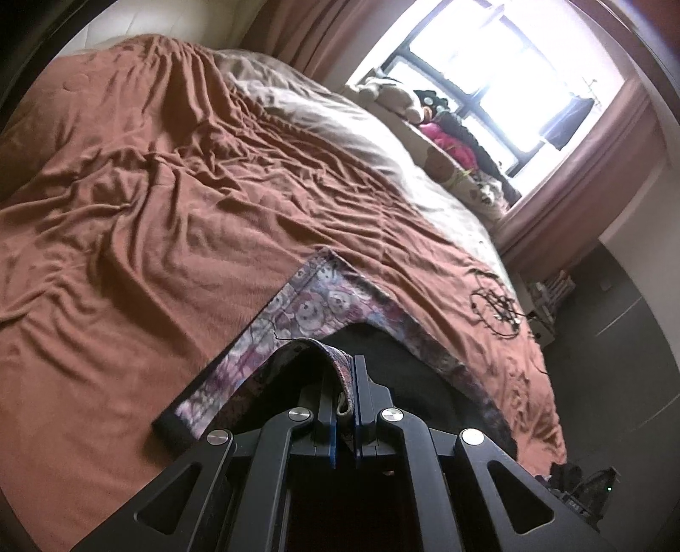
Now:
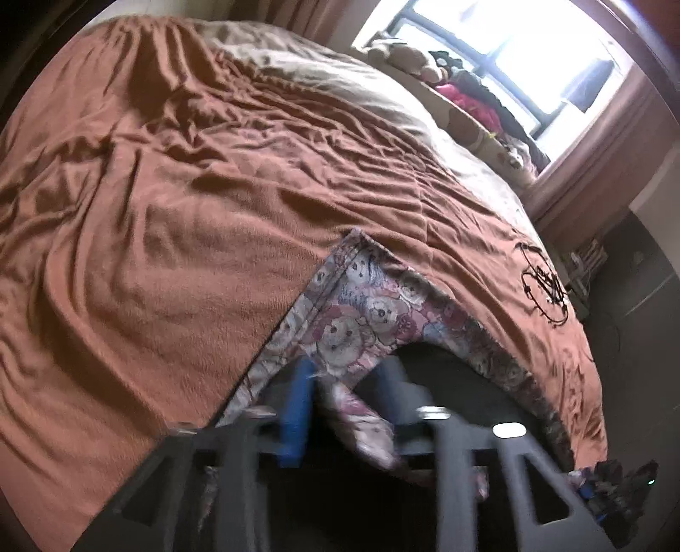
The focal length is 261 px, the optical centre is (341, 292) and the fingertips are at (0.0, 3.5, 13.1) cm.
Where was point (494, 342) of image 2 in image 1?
[426, 334]
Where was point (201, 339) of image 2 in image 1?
[223, 301]
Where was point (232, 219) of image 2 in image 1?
[246, 232]
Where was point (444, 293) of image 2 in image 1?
[386, 295]
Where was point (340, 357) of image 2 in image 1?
[308, 324]
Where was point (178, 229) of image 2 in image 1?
[210, 233]
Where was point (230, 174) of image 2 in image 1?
[244, 201]
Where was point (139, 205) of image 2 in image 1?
[183, 213]
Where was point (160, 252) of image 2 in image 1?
[197, 245]
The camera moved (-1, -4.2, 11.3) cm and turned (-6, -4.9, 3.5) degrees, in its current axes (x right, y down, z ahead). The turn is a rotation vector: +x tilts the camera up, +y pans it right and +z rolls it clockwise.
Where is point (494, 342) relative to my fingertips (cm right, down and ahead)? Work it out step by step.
Same point in image 1: (426, 334)
Lens distortion: too large to triangulate
Estimated depth ≈ 26.1 cm
Right of the camera ≈ 17.6 cm
Down from the camera ≈ 5.8 cm
From the fingertips = (right, down, depth) − fingertips = (17.6, 5.8, 26.1) − (0.0, 3.5, 13.1) = (17.6, 2.3, 13.0) cm
Between the fingers? no
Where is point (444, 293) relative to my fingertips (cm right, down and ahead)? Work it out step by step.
Same point in image 1: (386, 295)
Lens distortion: too large to triangulate
Estimated depth ≈ 26.0 cm
Right of the camera ≈ 10.8 cm
Down from the camera ≈ 0.1 cm
From the fingertips = (right, down, depth) − fingertips = (10.8, 0.1, 26.0) − (0.0, 3.5, 13.1) = (10.8, -3.4, 12.9) cm
Between the fingers? no
